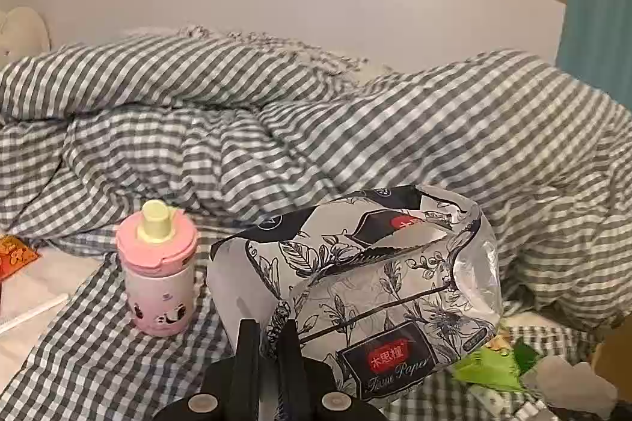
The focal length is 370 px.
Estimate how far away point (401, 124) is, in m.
0.345
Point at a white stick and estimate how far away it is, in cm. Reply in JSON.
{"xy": [2, 328], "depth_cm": 38.3}
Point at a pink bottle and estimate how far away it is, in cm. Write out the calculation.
Location: (156, 239)
Endpoints: (123, 267), (194, 267)
Span in the image = 194 − 123 = 71 px
True span ≈ 7.2 cm
Depth = focal length × true span / span in the image = 370 × 7.2 / 71 = 37.5 cm
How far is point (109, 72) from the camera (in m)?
0.400
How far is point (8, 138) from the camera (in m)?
0.389
